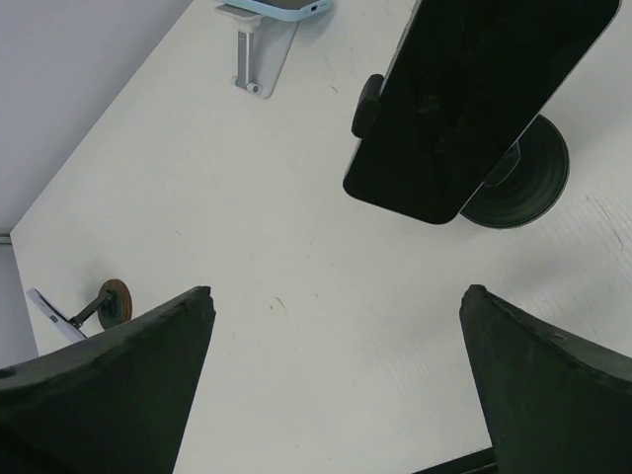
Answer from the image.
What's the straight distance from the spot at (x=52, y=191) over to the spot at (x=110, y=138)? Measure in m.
About 0.211 meters.
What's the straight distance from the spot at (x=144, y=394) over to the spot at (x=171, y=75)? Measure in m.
About 0.656 meters.
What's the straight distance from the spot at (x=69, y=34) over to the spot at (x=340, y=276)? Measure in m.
About 0.541 meters.
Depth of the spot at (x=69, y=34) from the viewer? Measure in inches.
About 25.4 inches.
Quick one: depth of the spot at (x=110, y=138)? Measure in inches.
About 29.7 inches.
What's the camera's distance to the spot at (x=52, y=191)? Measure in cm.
About 86.5 centimeters.
